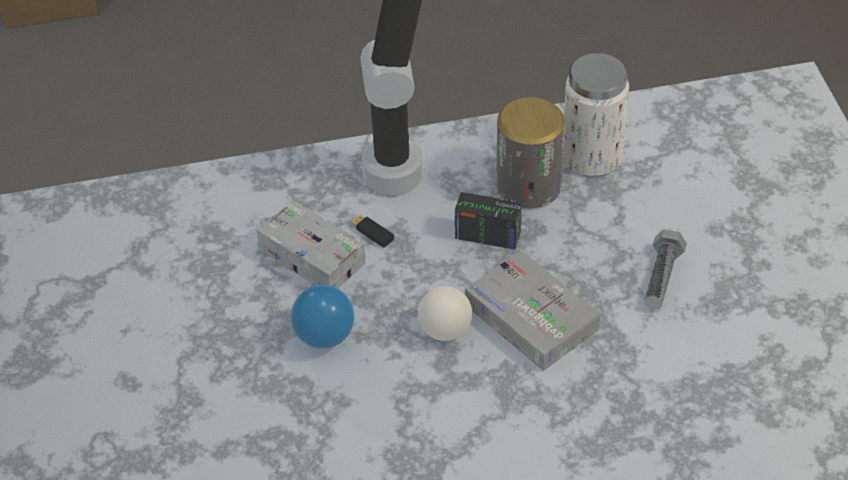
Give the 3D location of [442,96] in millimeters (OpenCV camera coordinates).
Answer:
(37, -286, 3154)

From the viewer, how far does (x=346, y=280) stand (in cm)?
172.6

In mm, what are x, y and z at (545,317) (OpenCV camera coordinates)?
(127, 81, 1649)

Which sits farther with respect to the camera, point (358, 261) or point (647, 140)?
point (647, 140)

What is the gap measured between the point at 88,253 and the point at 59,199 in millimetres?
95

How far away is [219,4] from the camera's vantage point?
3364 millimetres

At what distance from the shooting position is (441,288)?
1646 millimetres

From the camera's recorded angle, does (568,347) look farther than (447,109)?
No

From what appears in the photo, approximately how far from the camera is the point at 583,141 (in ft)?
5.838

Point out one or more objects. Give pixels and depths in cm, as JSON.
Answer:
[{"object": "box", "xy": [488, 220], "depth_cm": 172.6}, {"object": "jar", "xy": [595, 114], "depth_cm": 174.4}]

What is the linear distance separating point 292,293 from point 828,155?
0.642 m

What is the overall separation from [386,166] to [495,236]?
15.4cm

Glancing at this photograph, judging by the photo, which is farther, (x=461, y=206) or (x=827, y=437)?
(x=461, y=206)

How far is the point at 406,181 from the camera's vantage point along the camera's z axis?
70.67 inches

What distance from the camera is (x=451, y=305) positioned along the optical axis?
163.0cm

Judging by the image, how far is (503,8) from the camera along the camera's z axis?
333.1cm

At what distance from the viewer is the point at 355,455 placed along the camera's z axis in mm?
1574

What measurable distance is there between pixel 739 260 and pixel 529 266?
0.770 ft
